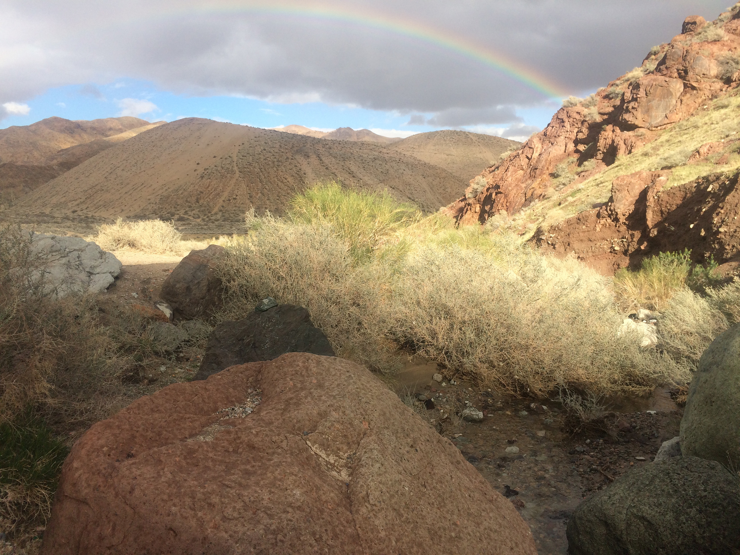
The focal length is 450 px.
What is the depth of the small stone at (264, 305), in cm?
463.7
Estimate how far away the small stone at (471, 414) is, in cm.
479.3
